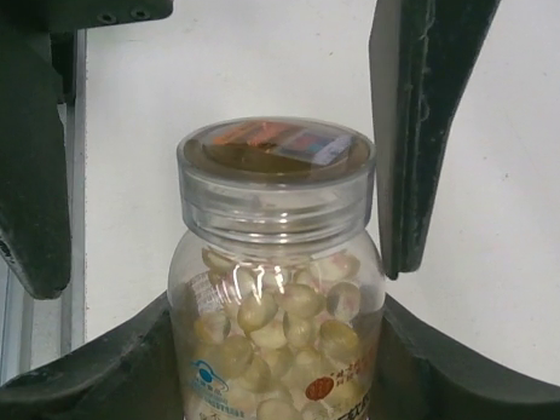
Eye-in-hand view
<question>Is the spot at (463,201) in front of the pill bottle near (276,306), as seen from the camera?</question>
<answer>no</answer>
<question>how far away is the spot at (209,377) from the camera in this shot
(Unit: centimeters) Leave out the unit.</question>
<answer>9.8</answer>
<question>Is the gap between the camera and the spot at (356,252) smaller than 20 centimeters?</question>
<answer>yes</answer>
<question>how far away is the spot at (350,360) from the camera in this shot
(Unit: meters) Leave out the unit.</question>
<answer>0.098</answer>
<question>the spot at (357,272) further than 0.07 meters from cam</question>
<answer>yes</answer>
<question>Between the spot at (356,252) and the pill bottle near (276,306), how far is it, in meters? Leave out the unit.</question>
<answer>0.019</answer>
